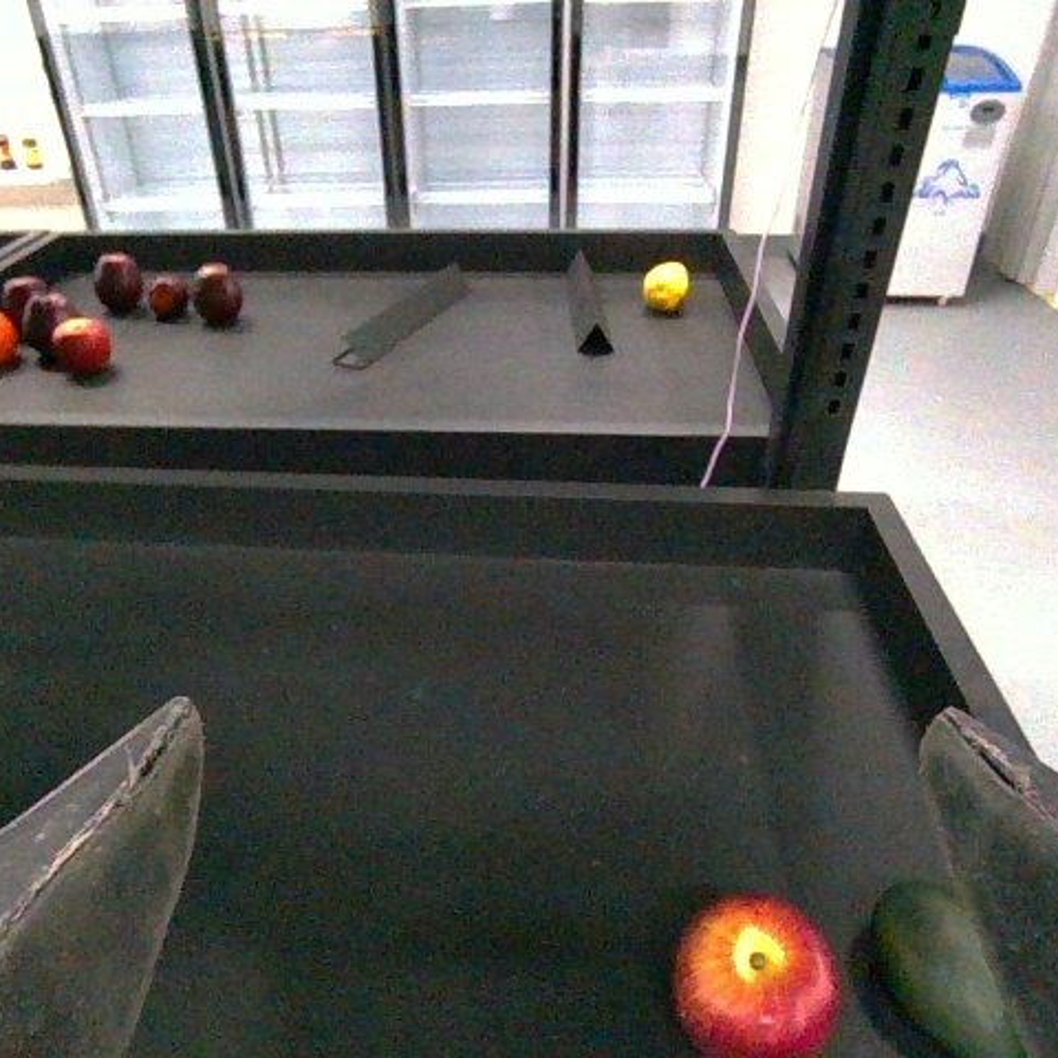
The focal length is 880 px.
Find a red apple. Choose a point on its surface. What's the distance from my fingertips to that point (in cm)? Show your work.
Where the fingertips would meet: at (558, 736), depth: about 10.0 cm
Red apple: at (757, 968), depth: about 42.3 cm
Ahead = object depth - fingertip depth = 42.3 - 10.0 = 32.3 cm
Right of the fingertips: about 12.2 cm
Down from the fingertips: about 18.6 cm
Straight-line distance = sqrt(ahead^2 + right^2 + down^2) = sqrt(32.3^2 + 12.2^2 + 18.6^2) = 39.2 cm
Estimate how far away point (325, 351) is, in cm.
121.2
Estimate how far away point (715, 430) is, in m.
0.853
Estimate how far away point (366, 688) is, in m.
0.677
